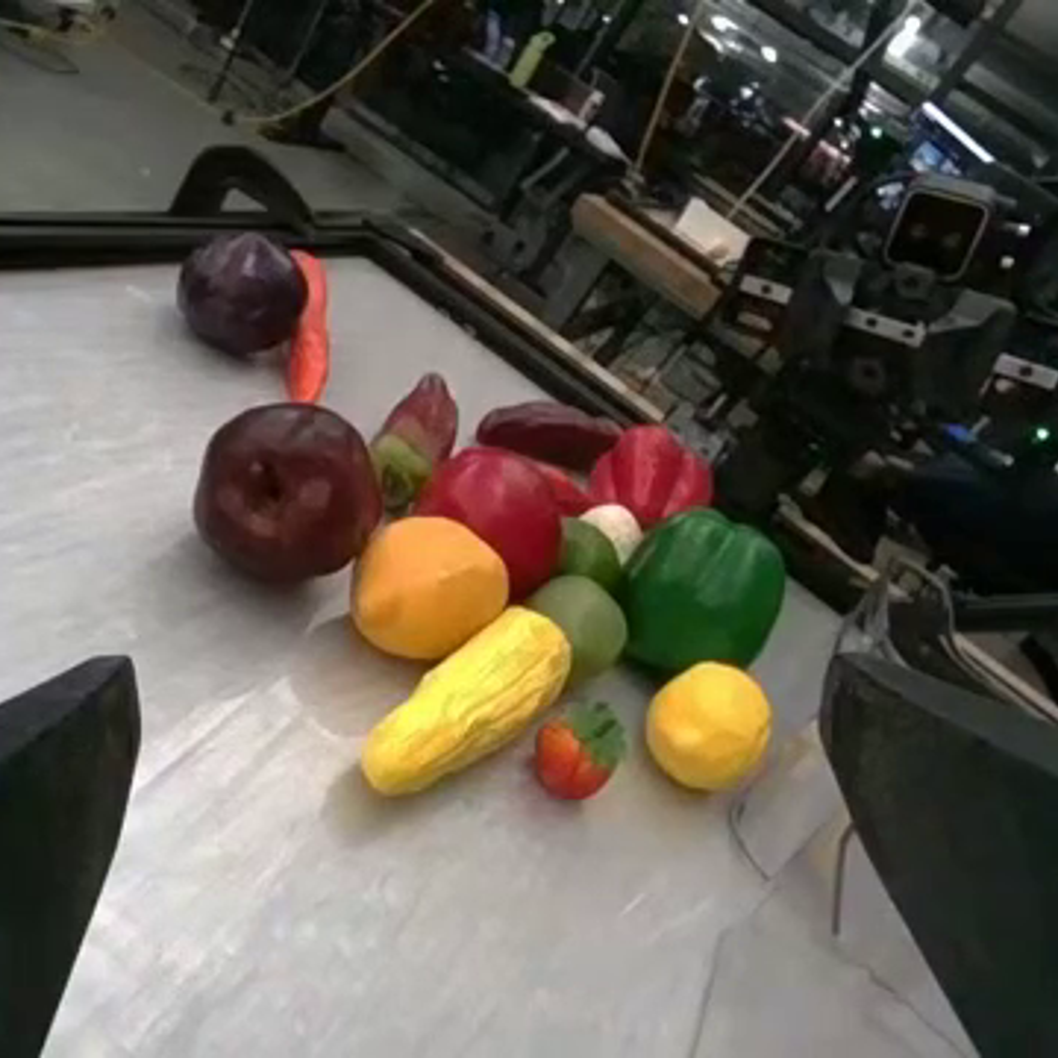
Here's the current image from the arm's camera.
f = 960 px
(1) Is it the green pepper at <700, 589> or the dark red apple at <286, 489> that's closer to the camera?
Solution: the dark red apple
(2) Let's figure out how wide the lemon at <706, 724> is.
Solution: 5.5 centimetres
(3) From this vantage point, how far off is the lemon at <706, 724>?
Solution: 38.9 centimetres
